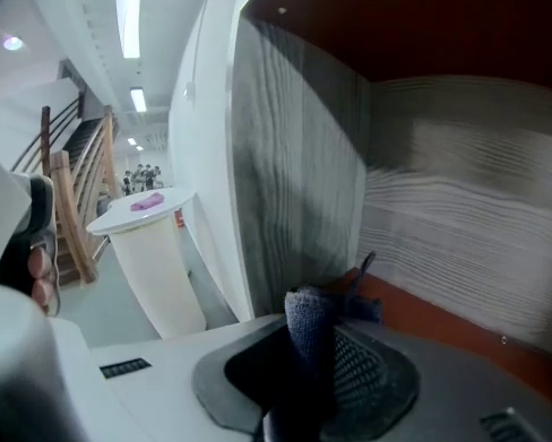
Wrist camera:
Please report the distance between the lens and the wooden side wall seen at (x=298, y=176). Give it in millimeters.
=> Roughly 108 millimeters.
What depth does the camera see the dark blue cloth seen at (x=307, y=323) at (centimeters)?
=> That's 8.5 centimeters.
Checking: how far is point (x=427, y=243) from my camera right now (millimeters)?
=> 113 millimeters from the camera.
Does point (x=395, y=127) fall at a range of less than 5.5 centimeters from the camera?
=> No.
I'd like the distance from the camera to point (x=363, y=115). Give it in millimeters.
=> About 128 millimeters.
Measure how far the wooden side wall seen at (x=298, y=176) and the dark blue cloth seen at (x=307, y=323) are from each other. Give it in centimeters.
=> They're about 8.9 centimeters apart.
